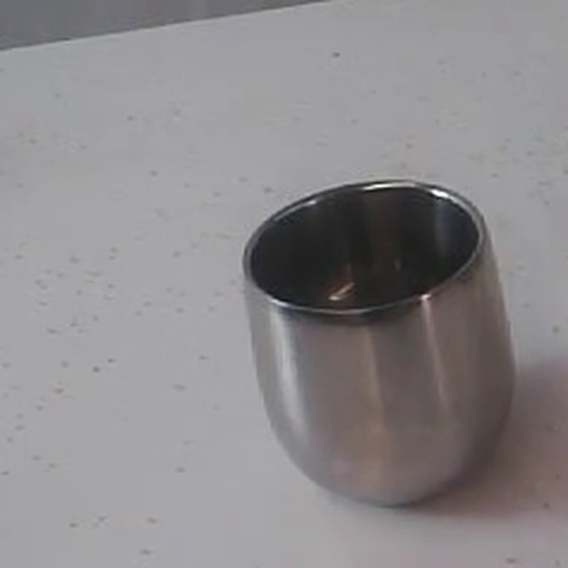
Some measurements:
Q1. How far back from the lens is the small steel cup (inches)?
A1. about 11.9 inches

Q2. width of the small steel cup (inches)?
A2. about 2.8 inches

